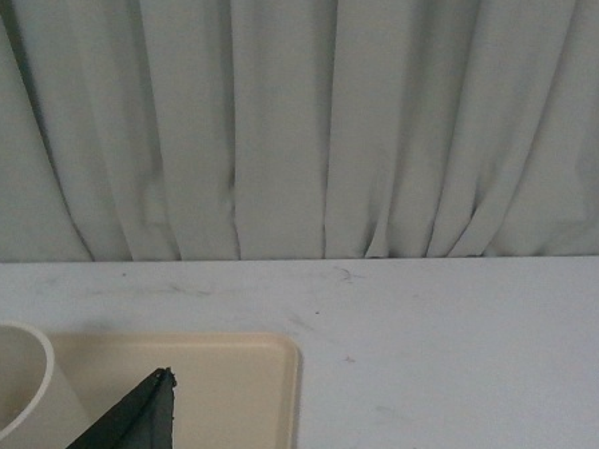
Relative to the gripper's current aim, how far over and up or down is the mug in cm? Format: JSON Positive means right and up. Answer: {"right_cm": -18.1, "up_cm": -16.4}
how far ahead along the gripper direction is the mug
Use cm. Format: JSON Answer: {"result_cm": 13.0}
